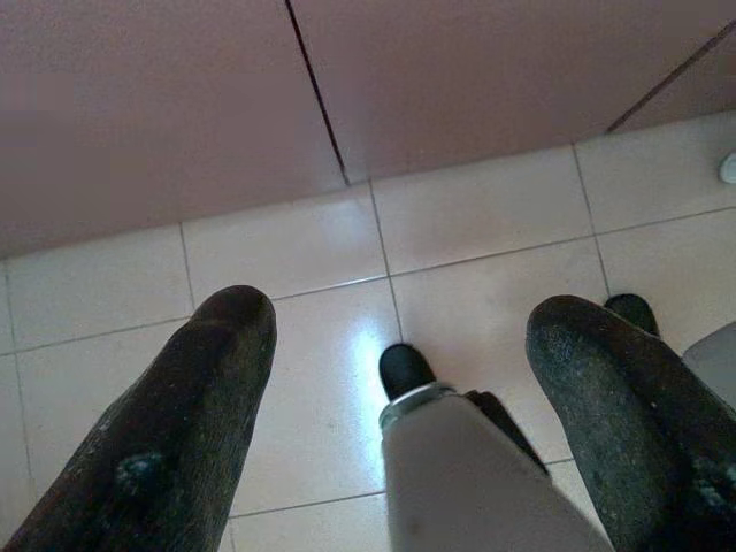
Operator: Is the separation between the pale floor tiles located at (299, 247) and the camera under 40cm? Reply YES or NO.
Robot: NO
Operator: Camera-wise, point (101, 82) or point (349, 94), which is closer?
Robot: point (101, 82)
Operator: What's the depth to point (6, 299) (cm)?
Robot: 70.1
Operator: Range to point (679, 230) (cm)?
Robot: 62.6
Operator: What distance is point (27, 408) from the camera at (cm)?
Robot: 68.4
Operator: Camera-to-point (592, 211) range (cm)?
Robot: 63.8
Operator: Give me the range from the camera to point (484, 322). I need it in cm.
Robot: 63.9
